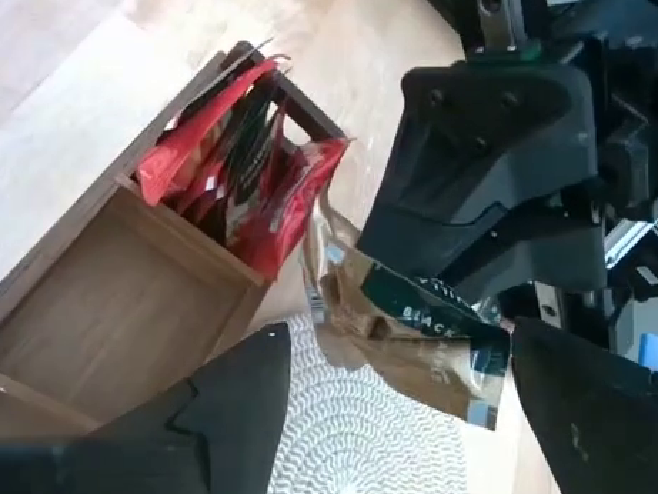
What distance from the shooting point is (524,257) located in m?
0.132

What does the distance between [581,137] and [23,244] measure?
0.208 metres

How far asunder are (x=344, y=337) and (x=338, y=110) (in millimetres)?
235

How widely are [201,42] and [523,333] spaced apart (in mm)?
248

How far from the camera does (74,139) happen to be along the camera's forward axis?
218 mm

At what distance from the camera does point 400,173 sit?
133mm

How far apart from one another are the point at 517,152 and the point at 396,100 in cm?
25.9

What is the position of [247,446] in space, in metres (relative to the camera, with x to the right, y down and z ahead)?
(-0.013, 0.033, 0.077)

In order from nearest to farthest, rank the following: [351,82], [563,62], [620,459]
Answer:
1. [620,459]
2. [563,62]
3. [351,82]

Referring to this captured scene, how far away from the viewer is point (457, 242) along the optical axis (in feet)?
0.381

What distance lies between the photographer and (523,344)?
96 millimetres

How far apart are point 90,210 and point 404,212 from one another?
0.119 metres

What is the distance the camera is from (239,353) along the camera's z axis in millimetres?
87

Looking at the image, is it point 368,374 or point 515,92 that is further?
point 368,374

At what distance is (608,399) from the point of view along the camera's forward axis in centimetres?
6.9

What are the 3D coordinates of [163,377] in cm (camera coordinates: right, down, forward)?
(-7.4, 5.9, 21.2)

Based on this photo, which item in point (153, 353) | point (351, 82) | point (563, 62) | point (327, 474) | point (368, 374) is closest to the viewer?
point (563, 62)

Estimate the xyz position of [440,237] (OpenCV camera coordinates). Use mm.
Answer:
(28, -2, 114)

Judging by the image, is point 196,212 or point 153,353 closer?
point 196,212

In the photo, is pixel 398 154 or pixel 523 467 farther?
pixel 523 467

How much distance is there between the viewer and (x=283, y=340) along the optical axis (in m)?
0.096

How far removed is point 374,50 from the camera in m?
0.356

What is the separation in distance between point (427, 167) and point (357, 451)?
0.184 metres
